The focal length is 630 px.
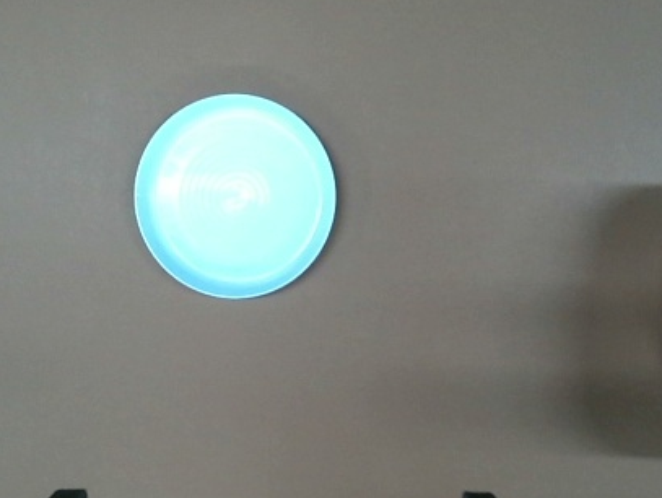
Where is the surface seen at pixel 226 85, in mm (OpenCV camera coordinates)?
(-97, -151, 592)

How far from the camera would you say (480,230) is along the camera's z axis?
593 mm

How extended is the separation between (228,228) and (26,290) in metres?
0.21

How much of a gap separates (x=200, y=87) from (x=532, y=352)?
1.307 ft

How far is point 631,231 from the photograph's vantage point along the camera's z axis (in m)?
0.59

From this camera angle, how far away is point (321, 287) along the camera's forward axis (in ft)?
1.96

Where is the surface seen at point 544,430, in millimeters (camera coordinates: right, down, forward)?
(204, 174, 598)

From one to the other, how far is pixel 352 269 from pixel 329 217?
0.06 meters

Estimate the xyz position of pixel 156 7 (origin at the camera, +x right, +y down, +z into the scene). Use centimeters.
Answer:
(-16.1, -22.3, 59.1)

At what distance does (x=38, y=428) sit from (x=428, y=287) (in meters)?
0.41

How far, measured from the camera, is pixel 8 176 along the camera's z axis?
597mm

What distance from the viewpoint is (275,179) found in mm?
586

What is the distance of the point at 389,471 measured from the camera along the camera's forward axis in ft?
1.97

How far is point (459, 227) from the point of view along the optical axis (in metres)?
0.59

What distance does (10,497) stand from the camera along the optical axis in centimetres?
60.5

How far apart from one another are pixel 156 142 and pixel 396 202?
8.92 inches

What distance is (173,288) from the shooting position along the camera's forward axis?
59.8cm

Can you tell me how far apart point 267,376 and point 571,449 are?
0.30 meters
